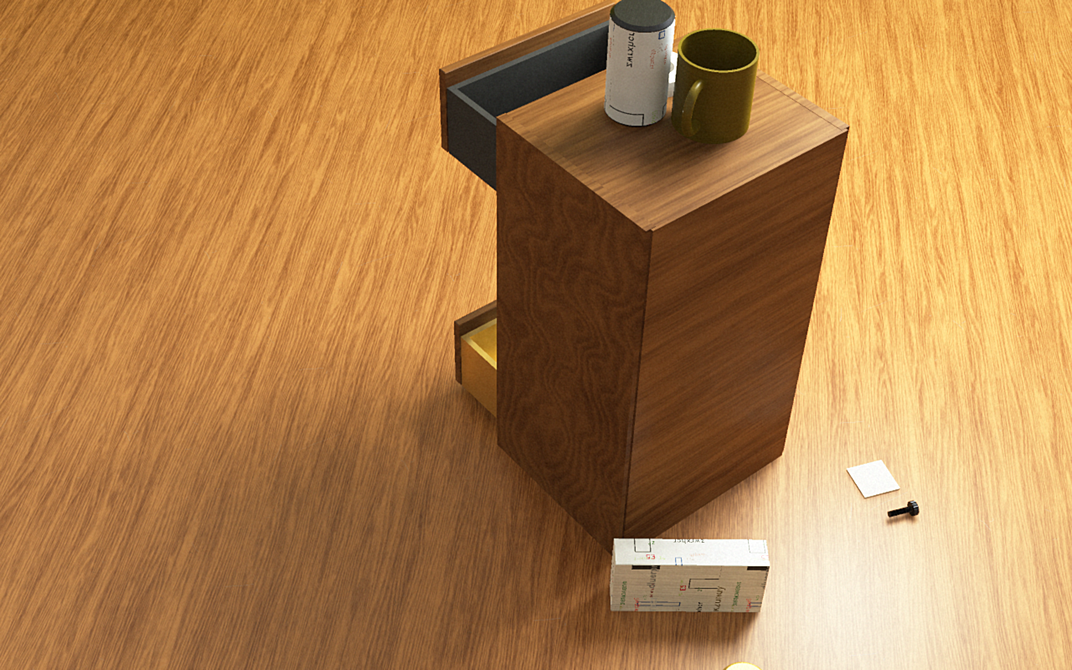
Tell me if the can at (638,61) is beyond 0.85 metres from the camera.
yes
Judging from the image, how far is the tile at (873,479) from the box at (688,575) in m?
0.34 metres
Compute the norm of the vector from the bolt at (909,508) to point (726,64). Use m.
0.63 metres
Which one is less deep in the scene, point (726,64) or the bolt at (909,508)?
point (726,64)
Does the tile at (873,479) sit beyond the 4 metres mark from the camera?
no
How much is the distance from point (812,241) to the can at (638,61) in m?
0.31 metres
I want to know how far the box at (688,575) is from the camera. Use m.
1.64 metres
